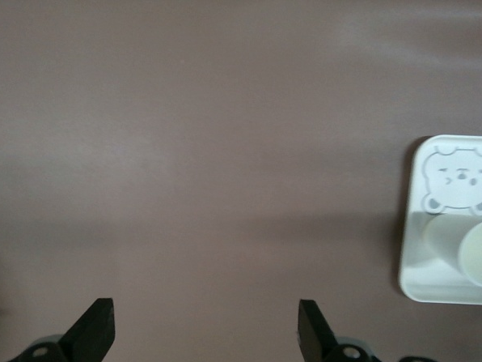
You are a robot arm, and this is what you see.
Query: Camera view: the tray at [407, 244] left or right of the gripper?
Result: right
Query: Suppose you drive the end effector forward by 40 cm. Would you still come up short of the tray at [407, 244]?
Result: nope
